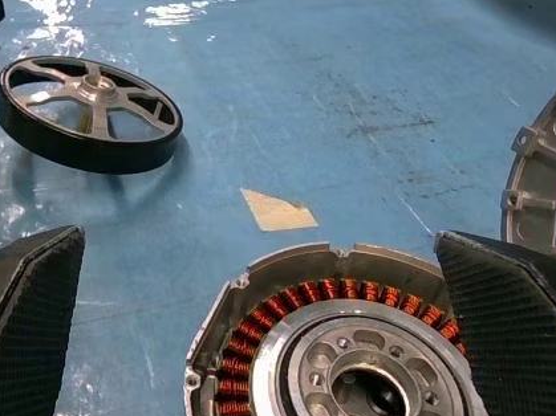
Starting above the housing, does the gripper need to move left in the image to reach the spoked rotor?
yes
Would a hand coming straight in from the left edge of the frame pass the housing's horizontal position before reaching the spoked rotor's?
no
